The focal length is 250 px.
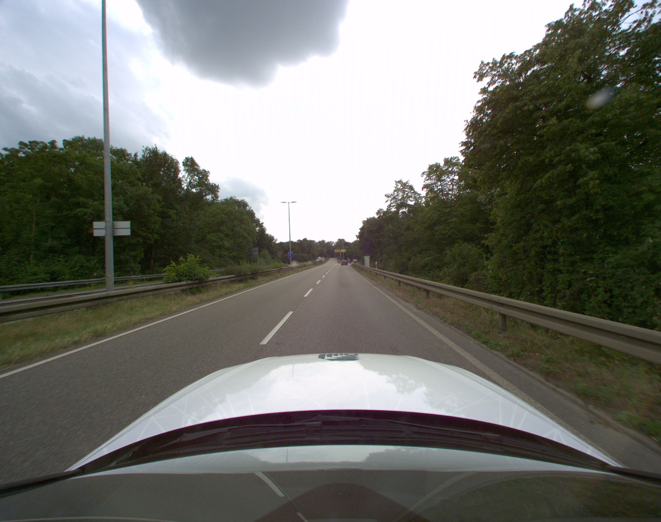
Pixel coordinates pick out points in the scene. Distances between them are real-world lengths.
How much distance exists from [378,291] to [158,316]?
8.39 meters

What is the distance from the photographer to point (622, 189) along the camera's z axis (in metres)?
6.50

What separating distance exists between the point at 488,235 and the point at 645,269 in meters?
5.70

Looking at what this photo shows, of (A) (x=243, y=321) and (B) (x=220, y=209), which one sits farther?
(B) (x=220, y=209)

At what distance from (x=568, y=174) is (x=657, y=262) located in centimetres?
303

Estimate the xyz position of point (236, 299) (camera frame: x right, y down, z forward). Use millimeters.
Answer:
(-3885, 1572, 9748)

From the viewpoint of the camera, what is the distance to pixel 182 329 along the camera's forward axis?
5570mm

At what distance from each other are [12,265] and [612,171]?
110 feet

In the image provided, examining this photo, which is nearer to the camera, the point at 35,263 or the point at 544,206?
the point at 544,206

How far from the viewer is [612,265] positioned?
20.2ft

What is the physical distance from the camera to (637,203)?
6.43 metres

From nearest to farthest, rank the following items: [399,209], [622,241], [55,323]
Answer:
[55,323], [622,241], [399,209]

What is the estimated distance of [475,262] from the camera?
53.8 feet

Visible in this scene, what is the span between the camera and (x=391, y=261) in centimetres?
2673

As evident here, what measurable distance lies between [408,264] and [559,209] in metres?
16.8

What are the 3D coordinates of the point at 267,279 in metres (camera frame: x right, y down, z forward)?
(-5.15, 1.53, 18.77)

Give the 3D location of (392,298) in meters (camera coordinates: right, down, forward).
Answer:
(2.20, 1.48, 9.51)

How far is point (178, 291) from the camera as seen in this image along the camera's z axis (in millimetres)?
9842

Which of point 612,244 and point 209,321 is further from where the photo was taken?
point 612,244

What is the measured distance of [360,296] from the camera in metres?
10.2

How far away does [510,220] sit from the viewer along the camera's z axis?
10084mm

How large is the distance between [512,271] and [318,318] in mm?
7758

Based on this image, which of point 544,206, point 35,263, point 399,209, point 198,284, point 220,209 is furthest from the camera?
point 220,209
